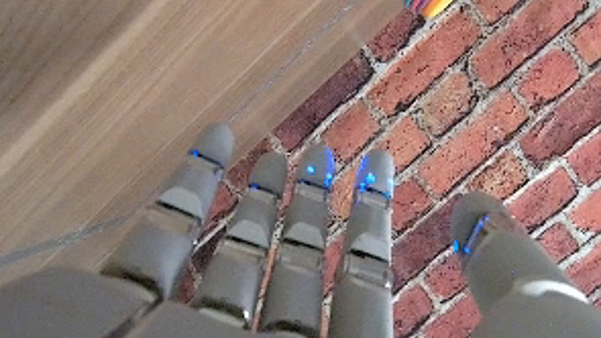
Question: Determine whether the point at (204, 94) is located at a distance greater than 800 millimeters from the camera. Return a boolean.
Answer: false

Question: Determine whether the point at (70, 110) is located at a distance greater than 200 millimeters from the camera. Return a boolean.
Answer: true

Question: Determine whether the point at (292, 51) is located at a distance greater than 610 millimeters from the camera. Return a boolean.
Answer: false

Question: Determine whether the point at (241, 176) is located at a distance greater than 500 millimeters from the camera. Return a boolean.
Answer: true

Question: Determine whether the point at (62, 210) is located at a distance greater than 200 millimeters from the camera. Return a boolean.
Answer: true

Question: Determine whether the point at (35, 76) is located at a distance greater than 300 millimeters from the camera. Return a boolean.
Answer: false

